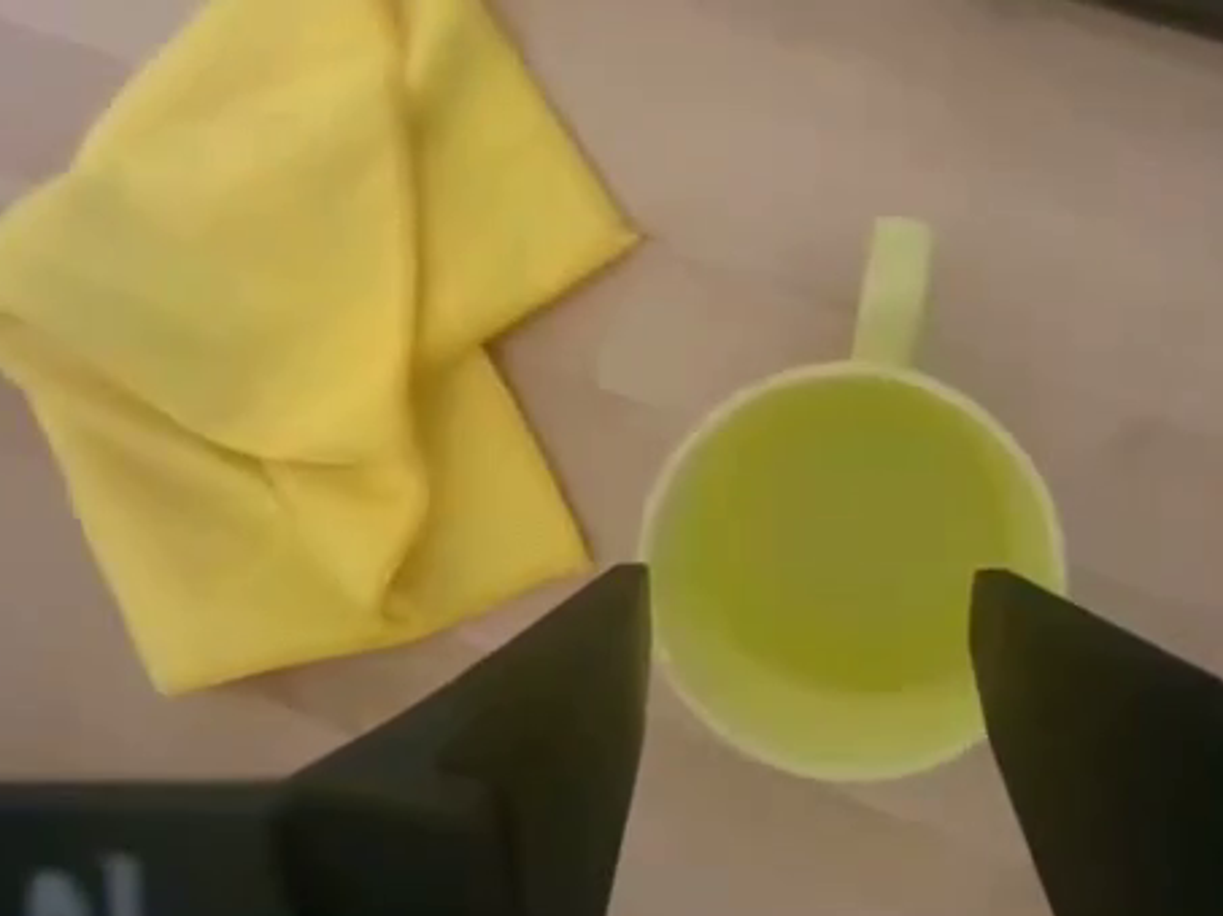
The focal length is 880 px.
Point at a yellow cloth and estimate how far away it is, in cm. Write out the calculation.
Pixel: (325, 206)
Opposite edges: (65, 474), (590, 175)
Apparent size = √((590 - 65)² + (474 - 175)²) = 604 px
True size ≈ 19.7 cm
Depth = focal length × true size / apparent size = 880 × 19.7 / 604 = 28.7 cm
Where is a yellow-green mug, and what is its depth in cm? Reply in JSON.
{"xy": [778, 541], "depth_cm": 21.5}
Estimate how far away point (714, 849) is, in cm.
28.9
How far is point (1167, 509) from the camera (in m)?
0.263
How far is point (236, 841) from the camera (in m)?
0.035
